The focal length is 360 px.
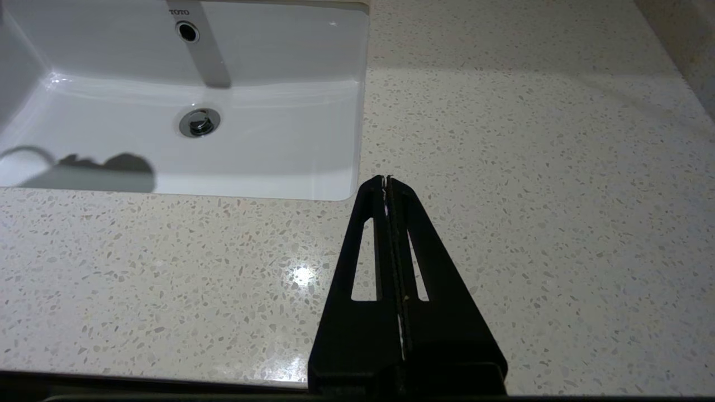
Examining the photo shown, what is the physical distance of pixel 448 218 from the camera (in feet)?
0.883

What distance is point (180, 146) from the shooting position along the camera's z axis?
43.6 centimetres

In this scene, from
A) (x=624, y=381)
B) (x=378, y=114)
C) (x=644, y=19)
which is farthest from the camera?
(x=644, y=19)

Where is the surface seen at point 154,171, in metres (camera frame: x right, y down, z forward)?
(-0.238, -0.036, 0.414)

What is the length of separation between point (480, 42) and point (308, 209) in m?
0.292

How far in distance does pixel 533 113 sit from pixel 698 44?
211 mm

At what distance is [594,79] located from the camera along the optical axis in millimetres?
361

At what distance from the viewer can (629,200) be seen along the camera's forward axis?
275mm

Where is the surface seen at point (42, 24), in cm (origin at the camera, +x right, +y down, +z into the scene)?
(-41.2, -23.2, 46.3)

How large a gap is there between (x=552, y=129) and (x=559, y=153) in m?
0.029

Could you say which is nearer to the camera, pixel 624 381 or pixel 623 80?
pixel 624 381

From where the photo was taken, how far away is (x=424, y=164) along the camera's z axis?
0.300 m

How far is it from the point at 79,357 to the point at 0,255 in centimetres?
10.8

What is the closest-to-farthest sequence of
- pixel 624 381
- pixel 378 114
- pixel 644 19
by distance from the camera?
pixel 624 381 → pixel 378 114 → pixel 644 19

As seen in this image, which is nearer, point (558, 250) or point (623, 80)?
point (558, 250)

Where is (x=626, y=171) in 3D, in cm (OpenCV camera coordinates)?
(21.9, -2.5, 29.2)

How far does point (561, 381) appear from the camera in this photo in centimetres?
20.2

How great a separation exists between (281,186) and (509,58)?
0.281m

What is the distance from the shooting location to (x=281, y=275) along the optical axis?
23.3 cm

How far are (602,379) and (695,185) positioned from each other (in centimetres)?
19.0

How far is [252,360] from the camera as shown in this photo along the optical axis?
203mm

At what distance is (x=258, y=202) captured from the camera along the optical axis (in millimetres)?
267

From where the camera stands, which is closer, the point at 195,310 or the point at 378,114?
the point at 195,310
